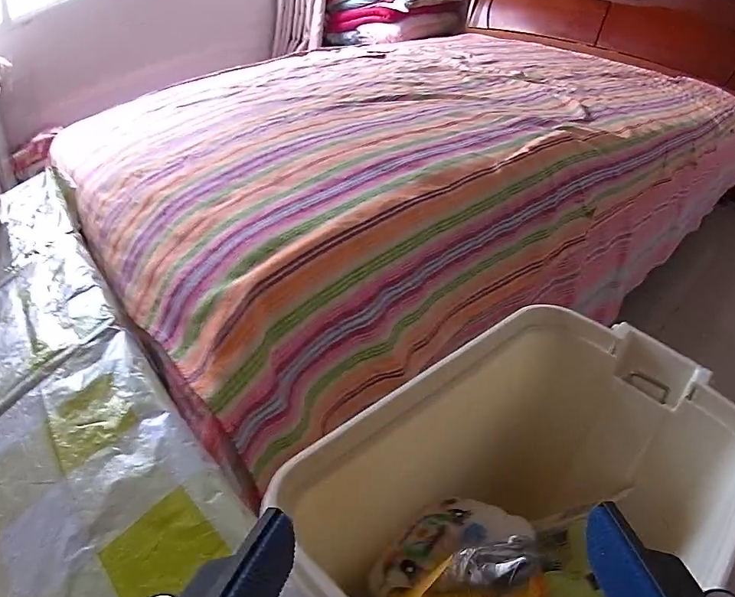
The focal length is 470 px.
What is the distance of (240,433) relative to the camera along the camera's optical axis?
288 millimetres

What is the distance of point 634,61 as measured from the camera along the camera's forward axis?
5.149 ft

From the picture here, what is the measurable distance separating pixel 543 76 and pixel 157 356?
3.740 feet

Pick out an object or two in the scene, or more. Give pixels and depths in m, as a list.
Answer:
- striped cover (409, 188): 0.417 m
- cream plastic trash bin (686, 448): 0.214 m

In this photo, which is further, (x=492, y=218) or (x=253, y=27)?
(x=253, y=27)

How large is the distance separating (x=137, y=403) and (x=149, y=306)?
152mm

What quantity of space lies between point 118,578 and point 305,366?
0.660 feet

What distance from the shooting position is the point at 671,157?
741 millimetres

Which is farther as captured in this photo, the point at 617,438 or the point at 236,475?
the point at 236,475

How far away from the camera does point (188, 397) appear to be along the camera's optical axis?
0.298 meters

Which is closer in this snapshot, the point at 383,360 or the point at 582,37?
the point at 383,360

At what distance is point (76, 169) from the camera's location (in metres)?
0.750

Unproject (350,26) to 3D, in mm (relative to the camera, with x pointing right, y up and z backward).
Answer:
(-157, 1580, -2393)

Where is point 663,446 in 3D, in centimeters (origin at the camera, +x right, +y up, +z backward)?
(17.4, -8.3, -22.7)

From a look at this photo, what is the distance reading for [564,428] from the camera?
0.279 meters

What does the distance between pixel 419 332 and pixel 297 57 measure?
1385 millimetres

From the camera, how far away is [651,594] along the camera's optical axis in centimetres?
6.0

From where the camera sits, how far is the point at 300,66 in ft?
4.039
